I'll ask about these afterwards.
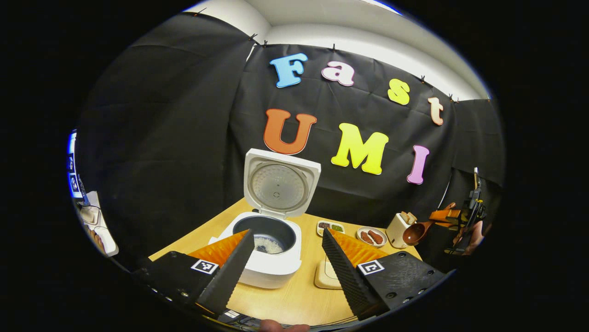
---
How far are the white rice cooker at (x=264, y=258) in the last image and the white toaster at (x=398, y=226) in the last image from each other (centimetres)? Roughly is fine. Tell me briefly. Straight line: 70 cm.
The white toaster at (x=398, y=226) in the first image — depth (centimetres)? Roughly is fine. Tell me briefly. Maybe 56 cm.
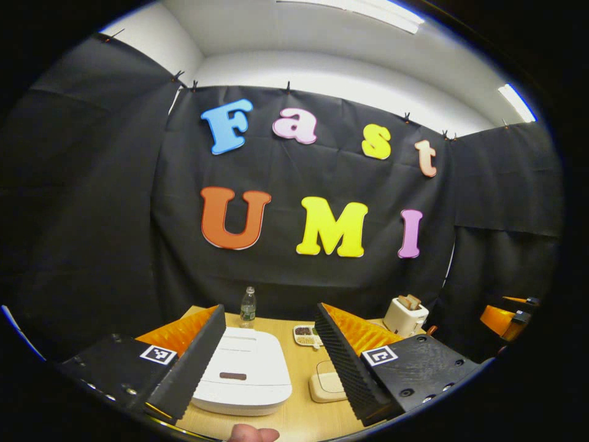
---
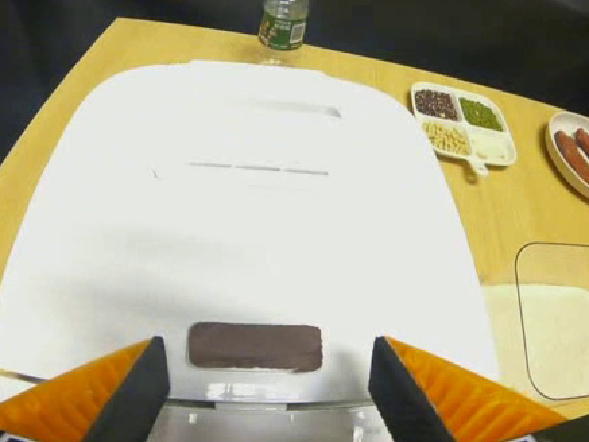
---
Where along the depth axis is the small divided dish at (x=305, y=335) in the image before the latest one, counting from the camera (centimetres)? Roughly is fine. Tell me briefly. Maybe 63 cm.
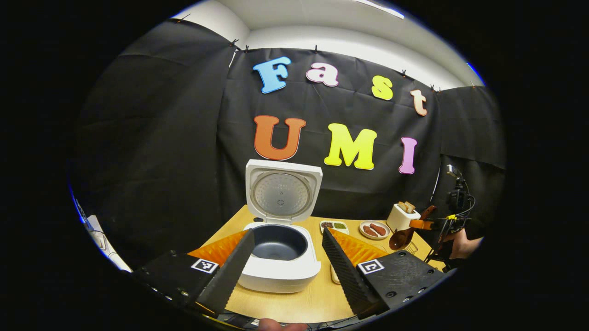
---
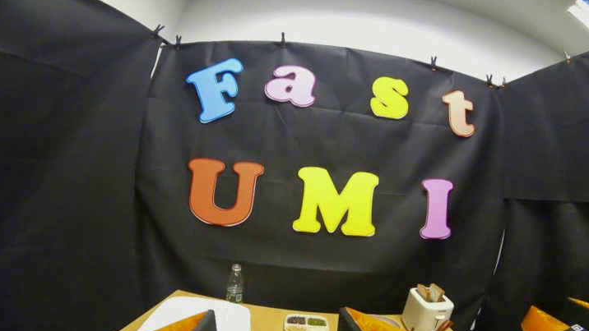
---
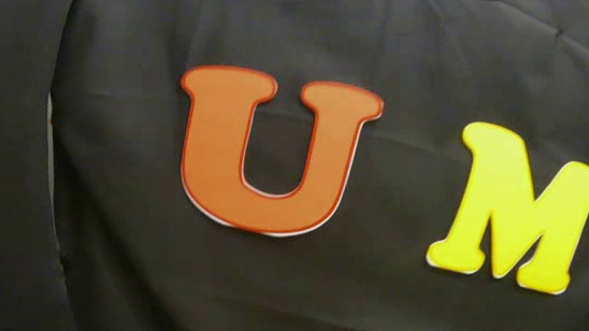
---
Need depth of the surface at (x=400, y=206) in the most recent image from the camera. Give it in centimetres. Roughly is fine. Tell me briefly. I'd estimate 52 cm.
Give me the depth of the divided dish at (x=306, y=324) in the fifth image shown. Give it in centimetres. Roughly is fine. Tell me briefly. Approximately 70 cm.
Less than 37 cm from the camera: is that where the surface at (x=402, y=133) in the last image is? nope
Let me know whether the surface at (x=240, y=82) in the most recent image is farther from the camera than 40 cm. yep
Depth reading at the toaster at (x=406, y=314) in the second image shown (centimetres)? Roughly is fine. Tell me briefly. 60 cm from the camera.
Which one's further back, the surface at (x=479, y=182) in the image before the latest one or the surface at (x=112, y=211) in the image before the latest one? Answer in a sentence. It would be the surface at (x=479, y=182) in the image before the latest one.
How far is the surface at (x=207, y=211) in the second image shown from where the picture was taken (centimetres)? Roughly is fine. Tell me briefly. I'd say 79 cm.
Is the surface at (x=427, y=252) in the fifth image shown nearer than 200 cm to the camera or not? yep
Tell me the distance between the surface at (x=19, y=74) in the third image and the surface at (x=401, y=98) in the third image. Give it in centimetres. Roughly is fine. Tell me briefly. It's about 65 cm.
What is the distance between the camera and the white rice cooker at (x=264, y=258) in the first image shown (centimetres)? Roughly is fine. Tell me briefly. Roughly 26 cm.
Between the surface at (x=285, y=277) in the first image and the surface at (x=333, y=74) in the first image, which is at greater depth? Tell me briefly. The surface at (x=333, y=74) in the first image, I'd say.
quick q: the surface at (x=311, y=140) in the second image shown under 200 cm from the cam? yep
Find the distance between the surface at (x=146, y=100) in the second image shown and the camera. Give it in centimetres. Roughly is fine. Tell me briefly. Estimated at 51 cm.
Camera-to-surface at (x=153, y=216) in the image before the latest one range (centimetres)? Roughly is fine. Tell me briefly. Approximately 95 cm.
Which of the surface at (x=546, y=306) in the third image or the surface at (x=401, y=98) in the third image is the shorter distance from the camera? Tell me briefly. Should be the surface at (x=546, y=306) in the third image.
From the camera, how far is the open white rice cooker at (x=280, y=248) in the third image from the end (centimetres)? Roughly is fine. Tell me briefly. Its depth is about 44 cm.
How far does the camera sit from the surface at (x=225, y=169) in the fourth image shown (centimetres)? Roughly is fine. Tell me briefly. It's 86 cm away.
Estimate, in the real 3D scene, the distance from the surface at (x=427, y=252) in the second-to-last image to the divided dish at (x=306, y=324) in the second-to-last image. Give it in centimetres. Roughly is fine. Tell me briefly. Just about 60 cm.
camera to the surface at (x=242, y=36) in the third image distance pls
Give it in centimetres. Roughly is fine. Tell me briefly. About 58 cm.
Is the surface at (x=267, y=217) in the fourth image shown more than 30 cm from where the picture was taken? yep
